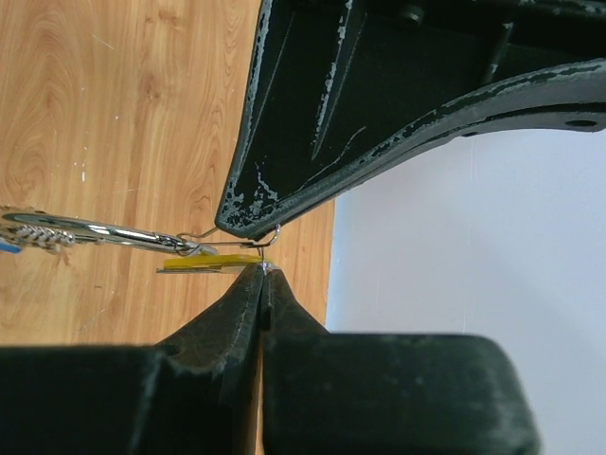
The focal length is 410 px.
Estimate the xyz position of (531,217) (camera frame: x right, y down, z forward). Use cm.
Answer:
(34.5, -1.5, 63.2)

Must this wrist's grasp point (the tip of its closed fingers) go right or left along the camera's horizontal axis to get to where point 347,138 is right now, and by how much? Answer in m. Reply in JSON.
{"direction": "right", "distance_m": 0.027}

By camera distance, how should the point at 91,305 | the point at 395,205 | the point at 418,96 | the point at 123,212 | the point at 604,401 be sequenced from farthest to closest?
the point at 395,205, the point at 604,401, the point at 123,212, the point at 91,305, the point at 418,96

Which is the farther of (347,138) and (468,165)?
(468,165)

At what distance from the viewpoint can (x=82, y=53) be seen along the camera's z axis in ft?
1.181

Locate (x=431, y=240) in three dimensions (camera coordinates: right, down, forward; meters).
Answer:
(0.217, 0.022, 0.703)

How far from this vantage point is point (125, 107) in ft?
1.309

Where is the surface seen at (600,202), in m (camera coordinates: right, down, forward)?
(0.419, -0.036, 0.592)

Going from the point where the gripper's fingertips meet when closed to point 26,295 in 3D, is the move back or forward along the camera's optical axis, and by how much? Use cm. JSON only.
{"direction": "forward", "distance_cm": 17.6}

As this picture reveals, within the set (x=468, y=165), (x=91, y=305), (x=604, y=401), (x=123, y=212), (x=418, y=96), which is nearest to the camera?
(x=418, y=96)

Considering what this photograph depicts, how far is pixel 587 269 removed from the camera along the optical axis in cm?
59.0

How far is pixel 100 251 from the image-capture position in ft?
1.246

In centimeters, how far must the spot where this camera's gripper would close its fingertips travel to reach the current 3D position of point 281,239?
49.0

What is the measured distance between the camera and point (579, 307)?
589 mm

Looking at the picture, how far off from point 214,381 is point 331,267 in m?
0.738

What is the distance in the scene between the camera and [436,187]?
2.328ft

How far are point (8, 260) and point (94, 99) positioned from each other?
0.539 feet

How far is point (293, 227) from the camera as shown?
2.173ft

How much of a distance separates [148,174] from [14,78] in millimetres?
146

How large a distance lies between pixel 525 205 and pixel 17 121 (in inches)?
25.94

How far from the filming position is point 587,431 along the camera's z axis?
1.863 feet

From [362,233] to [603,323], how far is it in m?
0.377

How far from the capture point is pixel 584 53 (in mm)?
97

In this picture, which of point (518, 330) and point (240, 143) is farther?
point (518, 330)

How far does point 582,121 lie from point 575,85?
0.114ft

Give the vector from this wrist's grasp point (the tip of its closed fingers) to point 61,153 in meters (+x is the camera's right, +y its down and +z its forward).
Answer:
(-0.200, -0.083, 0.198)

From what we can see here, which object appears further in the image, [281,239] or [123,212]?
[281,239]
